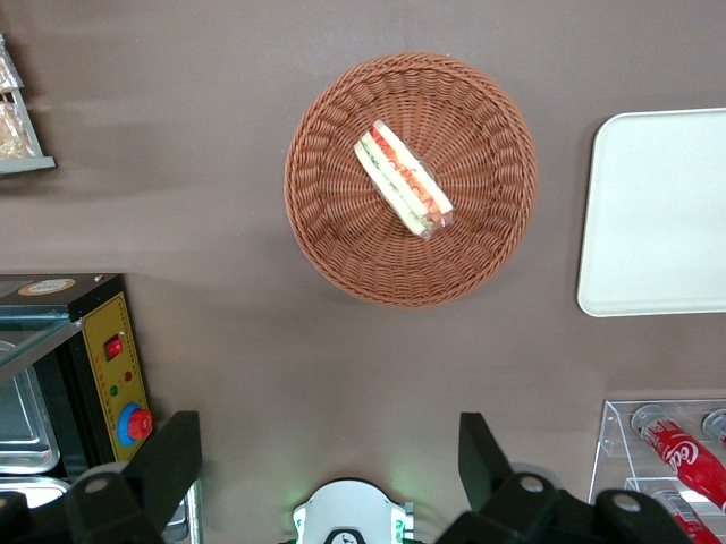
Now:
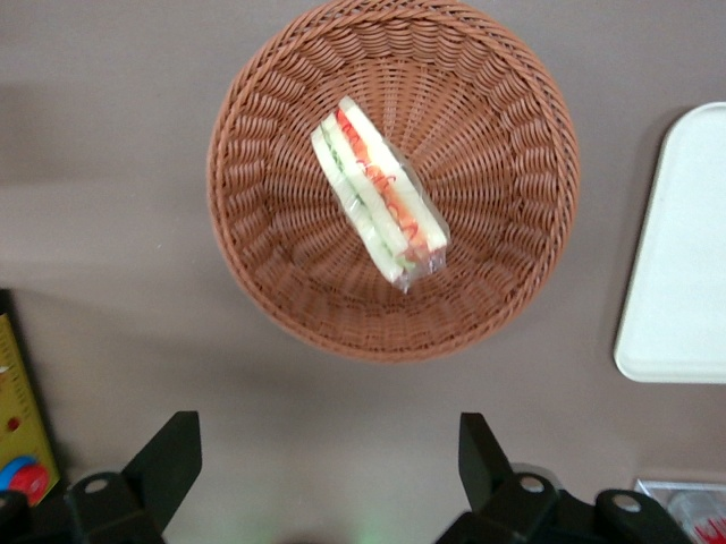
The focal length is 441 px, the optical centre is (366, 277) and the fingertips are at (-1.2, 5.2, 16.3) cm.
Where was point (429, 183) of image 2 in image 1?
[436, 176]
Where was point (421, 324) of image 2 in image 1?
[434, 279]
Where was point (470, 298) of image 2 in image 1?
[468, 258]
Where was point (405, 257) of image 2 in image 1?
[426, 219]
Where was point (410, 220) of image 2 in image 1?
[427, 195]
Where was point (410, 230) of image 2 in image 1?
[428, 202]
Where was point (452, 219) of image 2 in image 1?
[452, 201]
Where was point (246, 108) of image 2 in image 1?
[312, 130]
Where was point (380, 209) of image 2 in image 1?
[407, 190]
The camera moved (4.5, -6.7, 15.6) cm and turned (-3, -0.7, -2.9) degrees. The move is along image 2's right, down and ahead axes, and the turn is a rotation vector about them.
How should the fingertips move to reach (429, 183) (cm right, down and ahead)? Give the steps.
Same point in image 1: (436, 176)
Lens distortion: small
Without the rotation = (436, 176) rotated by (3, 0.7, 2.9) degrees = (448, 155)
Parallax in y = 155 - 183 = -28 px
Pixels from centre = 155 - 277 = -122 px
Depth = (focal length * move down - pixels from centre * move ahead) / parallax = (441 * (-6.7) - (-122) * 15.6) / (-28) = (-2954.7 - (-1903.2)) / (-28) = -1051.5 / (-28) = 37.6 cm
Right of the camera = (x - centre x) * depth / focal length = (429 - 366) * 37.6 / 441 = 5.4 cm
Down from the camera = (y - centre y) * depth / focal length = (183 - 277) * 37.6 / 441 = -8.0 cm
Offset = (right, down, depth) - fingertips = (5.4, -8.0, 37.6) - (-1.2, 5.2, 16.3) = (6.6, -13.2, 21.3) cm
Would closing now pinch that exact spot? no
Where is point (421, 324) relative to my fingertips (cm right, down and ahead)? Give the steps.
Same point in image 1: (434, 279)
Lens distortion: small
Without the rotation = (434, 279) rotated by (3, 0.7, 2.9) degrees = (440, 259)
Parallax in y = 259 - 324 = -65 px
Pixels from centre = 259 - 277 = -18 px
Depth = (focal length * move down - pixels from centre * move ahead) / parallax = (441 * (-6.7) - (-18) * 15.6) / (-65) = (-2954.7 - (-280.8)) / (-65) = -2673.9 / (-65) = 41.1 cm
Right of the camera = (x - centre x) * depth / focal length = (421 - 366) * 41.1 / 441 = 5.1 cm
Down from the camera = (y - centre y) * depth / focal length = (324 - 277) * 41.1 / 441 = 4.4 cm
Offset = (right, down, depth) - fingertips = (5.1, 4.4, 41.1) - (-1.2, 5.2, 16.3) = (6.3, -0.8, 24.8) cm
Would closing now pinch that exact spot? no
